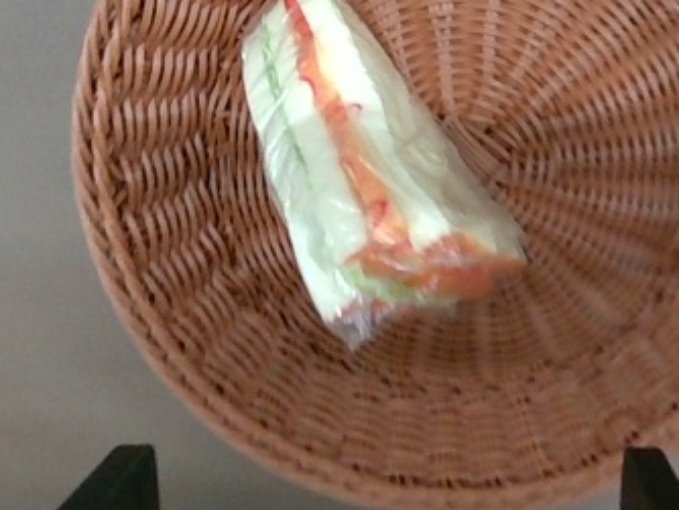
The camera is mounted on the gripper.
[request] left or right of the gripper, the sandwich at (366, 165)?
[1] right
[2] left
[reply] 2
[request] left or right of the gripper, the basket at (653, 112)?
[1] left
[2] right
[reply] 2
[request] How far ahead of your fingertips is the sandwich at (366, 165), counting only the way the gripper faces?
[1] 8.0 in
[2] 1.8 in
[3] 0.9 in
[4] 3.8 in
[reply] 4
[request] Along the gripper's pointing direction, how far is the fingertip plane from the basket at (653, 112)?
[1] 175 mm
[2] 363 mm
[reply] 1
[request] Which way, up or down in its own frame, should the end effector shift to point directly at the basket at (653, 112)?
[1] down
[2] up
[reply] 2
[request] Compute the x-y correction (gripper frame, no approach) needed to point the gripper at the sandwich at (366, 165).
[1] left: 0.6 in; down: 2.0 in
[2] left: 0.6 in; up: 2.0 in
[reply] 2
